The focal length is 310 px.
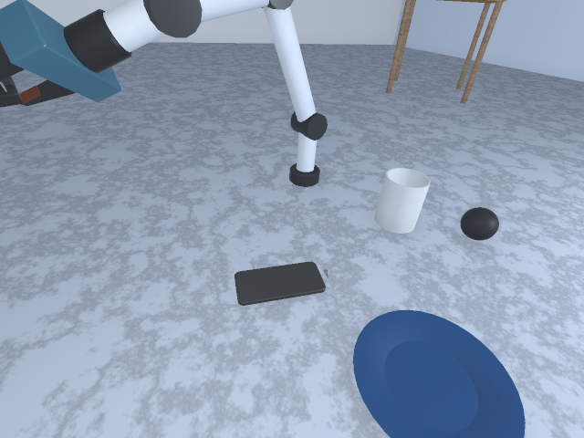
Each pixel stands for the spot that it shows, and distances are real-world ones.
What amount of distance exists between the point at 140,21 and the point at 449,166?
86.4 cm

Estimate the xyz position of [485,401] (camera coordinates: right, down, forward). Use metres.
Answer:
(0.228, 0.214, 0.360)

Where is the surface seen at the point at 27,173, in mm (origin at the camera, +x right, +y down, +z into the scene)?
(-651, -111, 753)

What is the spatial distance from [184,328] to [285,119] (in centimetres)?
96.5

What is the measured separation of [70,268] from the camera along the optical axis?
50.5 cm

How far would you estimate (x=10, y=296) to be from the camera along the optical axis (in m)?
0.455

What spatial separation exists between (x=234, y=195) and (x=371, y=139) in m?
0.593

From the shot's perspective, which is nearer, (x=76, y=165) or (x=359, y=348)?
(x=359, y=348)

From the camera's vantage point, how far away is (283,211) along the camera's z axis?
0.677 metres

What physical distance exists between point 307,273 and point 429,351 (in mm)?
207

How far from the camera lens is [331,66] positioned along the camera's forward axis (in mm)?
2323

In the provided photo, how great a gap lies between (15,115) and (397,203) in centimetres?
133.0

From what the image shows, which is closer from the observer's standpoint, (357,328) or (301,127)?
(357,328)

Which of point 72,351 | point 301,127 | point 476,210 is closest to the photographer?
point 72,351

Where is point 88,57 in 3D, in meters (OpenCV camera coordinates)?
(-0.243, -0.192, 0.364)

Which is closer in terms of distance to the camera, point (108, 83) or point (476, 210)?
point (108, 83)

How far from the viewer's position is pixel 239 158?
89.0 cm

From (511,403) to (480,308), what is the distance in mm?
155

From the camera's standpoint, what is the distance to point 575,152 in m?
1.070

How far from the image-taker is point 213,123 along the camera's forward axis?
112.4 cm

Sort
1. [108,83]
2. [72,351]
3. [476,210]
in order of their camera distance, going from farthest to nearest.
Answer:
1. [476,210]
2. [108,83]
3. [72,351]

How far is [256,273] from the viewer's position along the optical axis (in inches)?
19.97

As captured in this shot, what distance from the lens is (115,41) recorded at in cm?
36.1
